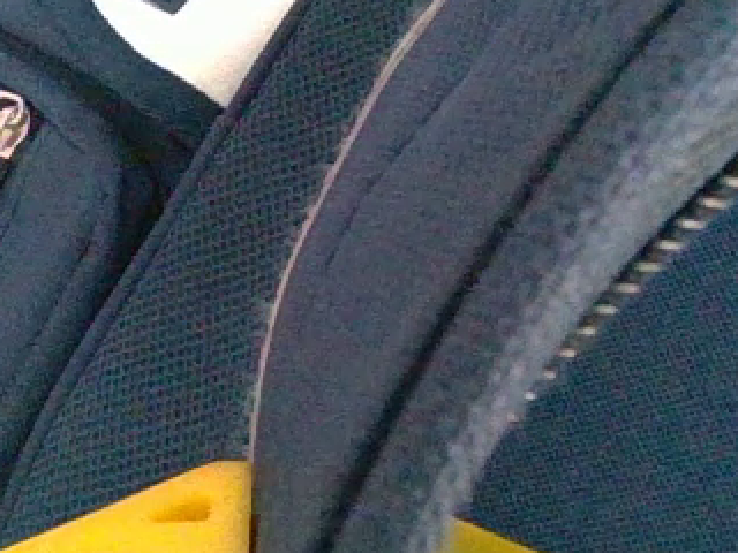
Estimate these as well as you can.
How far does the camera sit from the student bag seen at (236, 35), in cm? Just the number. 18.8
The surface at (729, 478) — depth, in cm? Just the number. 16.9
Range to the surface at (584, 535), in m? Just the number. 0.169
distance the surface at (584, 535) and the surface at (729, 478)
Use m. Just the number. 0.027
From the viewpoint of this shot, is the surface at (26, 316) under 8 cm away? nope
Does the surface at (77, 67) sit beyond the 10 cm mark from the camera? yep
